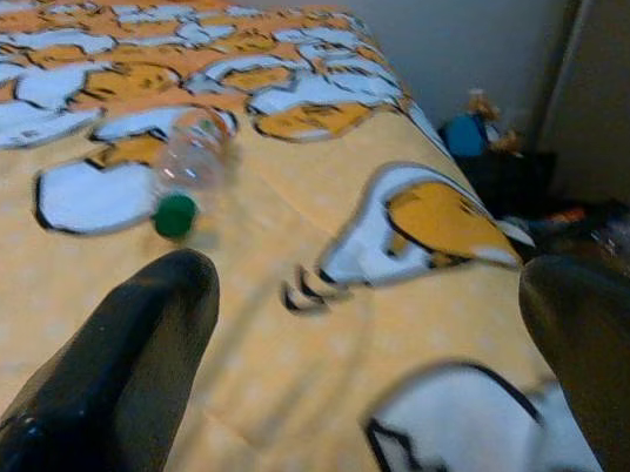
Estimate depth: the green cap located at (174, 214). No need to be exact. Approximately 29 cm.
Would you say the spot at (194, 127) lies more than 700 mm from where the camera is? no
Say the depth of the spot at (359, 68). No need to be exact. Around 64 cm.
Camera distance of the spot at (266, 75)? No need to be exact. Somewhere near 60 cm.
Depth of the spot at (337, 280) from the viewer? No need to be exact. 28 cm, roughly.
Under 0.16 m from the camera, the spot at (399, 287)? no
